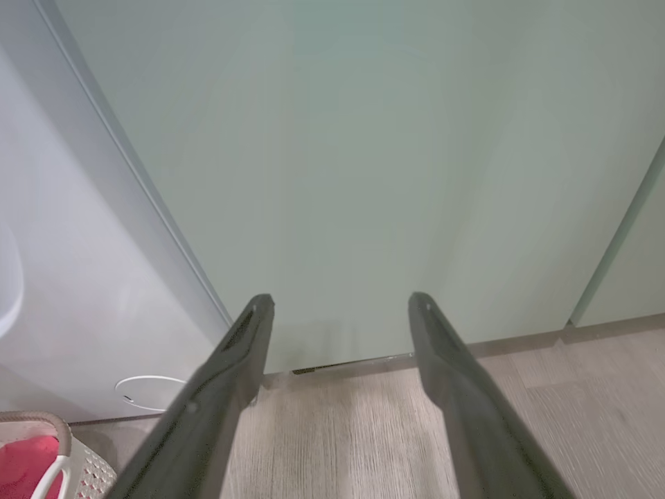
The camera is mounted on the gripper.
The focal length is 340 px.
Query: Quick one: how much further out is the pale green cabinets at (414, 138) than point (134, 23)?
A) 0.7 inches
B) 1.3 inches
C) 2.2 inches
D) 0.4 inches
Result: C
Query: closer to camera: point (370, 167) or point (87, 475)?
A) point (370, 167)
B) point (87, 475)
Result: A
Query: Which one's nearer, point (240, 273) or point (625, 312)?
A) point (240, 273)
B) point (625, 312)
Result: A
Query: How much distance separates the camera from point (348, 332)?
A) 16.1 inches
B) 8.3 inches
Result: A
